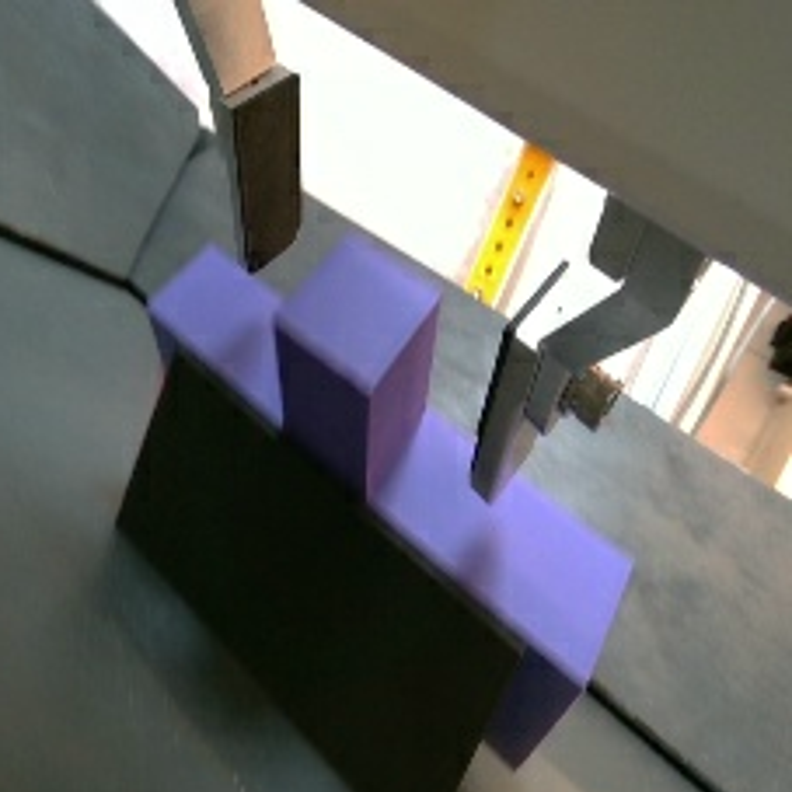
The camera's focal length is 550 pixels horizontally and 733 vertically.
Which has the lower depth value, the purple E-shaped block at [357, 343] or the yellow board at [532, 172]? the purple E-shaped block
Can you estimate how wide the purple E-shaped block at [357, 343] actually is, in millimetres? 44 millimetres
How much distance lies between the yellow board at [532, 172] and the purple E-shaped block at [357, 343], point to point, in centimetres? 48.8 centimetres
